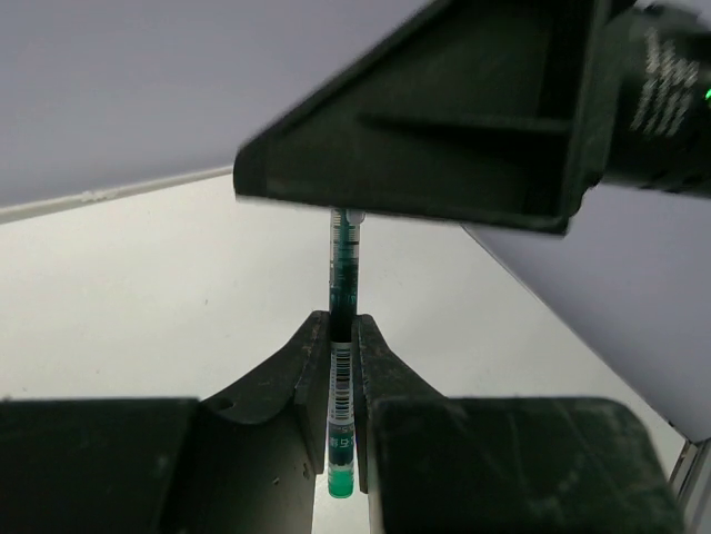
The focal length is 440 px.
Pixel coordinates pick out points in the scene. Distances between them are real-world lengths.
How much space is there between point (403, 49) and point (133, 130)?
0.53 m

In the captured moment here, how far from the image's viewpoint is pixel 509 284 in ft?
2.33

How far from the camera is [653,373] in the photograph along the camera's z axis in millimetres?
660

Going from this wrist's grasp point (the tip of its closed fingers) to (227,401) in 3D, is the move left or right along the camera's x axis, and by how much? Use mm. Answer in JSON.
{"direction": "left", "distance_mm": 17}

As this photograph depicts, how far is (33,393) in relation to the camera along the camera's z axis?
38.3 centimetres

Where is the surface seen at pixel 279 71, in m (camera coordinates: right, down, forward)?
(-0.112, -0.284, 0.610)

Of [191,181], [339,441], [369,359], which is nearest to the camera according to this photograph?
[369,359]

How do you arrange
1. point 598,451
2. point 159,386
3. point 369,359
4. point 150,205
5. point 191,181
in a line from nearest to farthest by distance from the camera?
1. point 598,451
2. point 369,359
3. point 159,386
4. point 150,205
5. point 191,181

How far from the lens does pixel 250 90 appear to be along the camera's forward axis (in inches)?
23.71

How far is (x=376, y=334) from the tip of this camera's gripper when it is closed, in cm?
3.2

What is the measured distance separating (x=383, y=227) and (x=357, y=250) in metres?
0.55

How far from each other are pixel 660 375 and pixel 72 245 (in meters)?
0.82

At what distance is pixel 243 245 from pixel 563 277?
51.4 centimetres

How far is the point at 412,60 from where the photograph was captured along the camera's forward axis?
0.362ft

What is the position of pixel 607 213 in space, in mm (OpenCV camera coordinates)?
(369, -89, 640)

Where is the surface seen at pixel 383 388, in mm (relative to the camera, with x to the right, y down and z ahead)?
(5, 22, 83)

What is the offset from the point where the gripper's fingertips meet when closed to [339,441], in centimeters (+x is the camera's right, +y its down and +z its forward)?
(-0.1, 4.4, 0.7)

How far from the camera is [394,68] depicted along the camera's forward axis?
11.0cm

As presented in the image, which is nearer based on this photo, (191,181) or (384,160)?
(384,160)

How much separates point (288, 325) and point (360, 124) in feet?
1.40

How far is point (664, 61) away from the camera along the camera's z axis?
13.4 centimetres

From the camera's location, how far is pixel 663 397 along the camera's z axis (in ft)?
2.15

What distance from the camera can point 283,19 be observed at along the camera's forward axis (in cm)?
55.2

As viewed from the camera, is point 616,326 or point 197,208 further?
point 616,326

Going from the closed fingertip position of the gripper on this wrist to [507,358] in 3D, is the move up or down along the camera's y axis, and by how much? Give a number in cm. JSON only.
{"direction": "down", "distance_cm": 10.2}

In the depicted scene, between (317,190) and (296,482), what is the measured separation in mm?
72

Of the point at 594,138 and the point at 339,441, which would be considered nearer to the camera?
the point at 594,138
